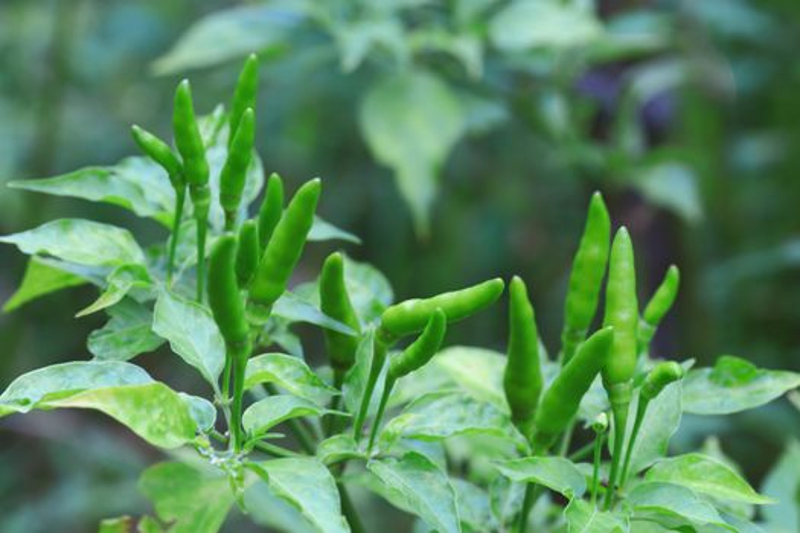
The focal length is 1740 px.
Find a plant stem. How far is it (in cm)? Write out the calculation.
Position in the image: (176, 233)
Edge pixels: (168, 284), (185, 188)
Span in the image = √((185 − 168)² + (284 − 188)²) = 97 px
Physical span ≈ 2.2 cm
Distance from the camera = focal length × physical span / span in the image = 1740 × 2.2 / 97 = 39.5 cm
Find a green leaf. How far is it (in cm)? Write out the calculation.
Position in the image: (115, 188)
Edge pixels: (11, 181), (174, 192)
Span in the image = √((174 − 11)² + (192 − 181)²) = 163 px
Physical span ≈ 3.8 cm
Distance from the camera = focal length × physical span / span in the image = 1740 × 3.8 / 163 = 40.6 cm
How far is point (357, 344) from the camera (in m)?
0.391
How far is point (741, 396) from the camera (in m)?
0.395
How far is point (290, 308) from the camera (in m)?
0.379
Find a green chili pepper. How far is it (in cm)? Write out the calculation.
Position in the image: (620, 346)
Edge pixels: (608, 507), (624, 227)
Span in the image = √((624 − 608)² + (507 − 227)²) = 280 px
Physical span ≈ 6.1 cm
Distance from the camera = focal length × physical span / span in the image = 1740 × 6.1 / 280 = 37.9 cm
